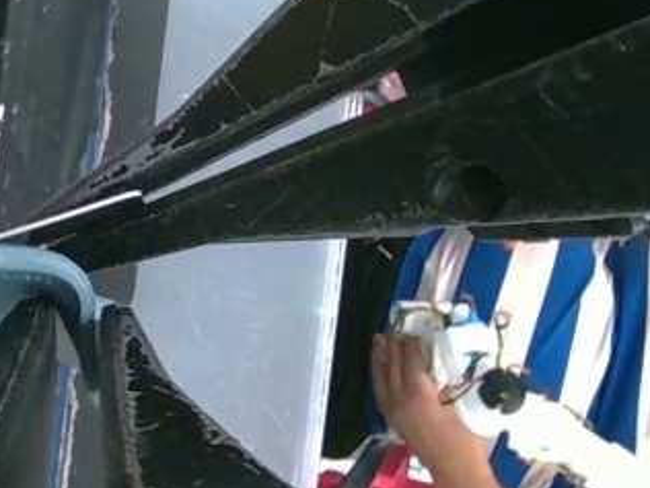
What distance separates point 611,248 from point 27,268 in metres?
1.17

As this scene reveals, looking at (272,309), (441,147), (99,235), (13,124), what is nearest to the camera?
(441,147)

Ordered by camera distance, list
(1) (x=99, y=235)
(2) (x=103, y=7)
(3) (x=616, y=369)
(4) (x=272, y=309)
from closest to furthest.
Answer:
(1) (x=99, y=235) → (2) (x=103, y=7) → (4) (x=272, y=309) → (3) (x=616, y=369)

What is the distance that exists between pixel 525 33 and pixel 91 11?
0.22 metres

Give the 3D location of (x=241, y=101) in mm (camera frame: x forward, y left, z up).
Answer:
(128, 12, 21)

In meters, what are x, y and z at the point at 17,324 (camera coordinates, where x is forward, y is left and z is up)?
(0.122, 0.044, -0.012)

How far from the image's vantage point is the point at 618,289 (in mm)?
1200

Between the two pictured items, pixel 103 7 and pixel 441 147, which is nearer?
pixel 441 147

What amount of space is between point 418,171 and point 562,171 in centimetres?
1.8

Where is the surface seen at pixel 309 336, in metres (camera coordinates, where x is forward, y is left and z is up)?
(0.713, 0.016, -0.072)

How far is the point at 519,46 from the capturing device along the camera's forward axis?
0.12 metres

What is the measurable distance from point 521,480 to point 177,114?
0.95 metres

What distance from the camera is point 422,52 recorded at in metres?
0.12

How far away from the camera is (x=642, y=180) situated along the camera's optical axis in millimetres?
106

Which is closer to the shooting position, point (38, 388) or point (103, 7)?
point (38, 388)

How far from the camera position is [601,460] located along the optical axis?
1026 mm

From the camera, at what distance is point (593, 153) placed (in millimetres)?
108

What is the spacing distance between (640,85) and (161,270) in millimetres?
310

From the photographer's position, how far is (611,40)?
0.10m

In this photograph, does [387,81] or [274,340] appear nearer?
[387,81]

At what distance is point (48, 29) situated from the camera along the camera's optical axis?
276mm

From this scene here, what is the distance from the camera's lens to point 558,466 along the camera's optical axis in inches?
40.06

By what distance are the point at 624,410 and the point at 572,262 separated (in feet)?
0.60
